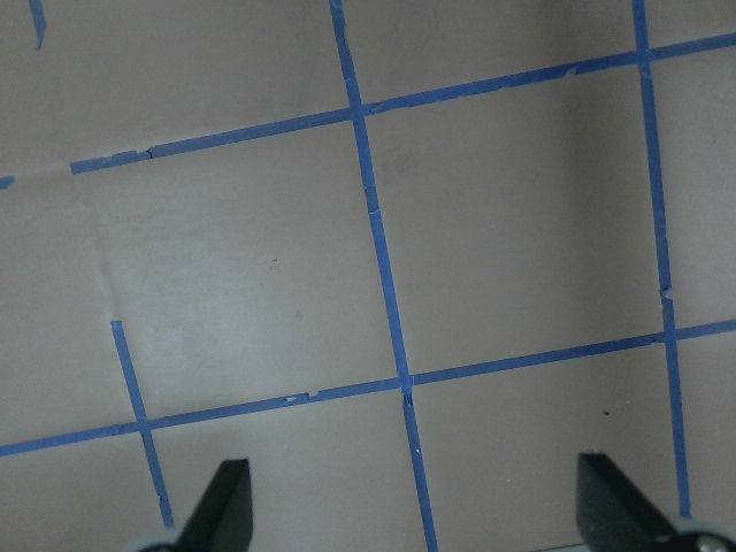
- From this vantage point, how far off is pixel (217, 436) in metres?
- ~0.495m
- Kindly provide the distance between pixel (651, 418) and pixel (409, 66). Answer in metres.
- ~0.379m
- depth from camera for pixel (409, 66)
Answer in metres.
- ~0.435m
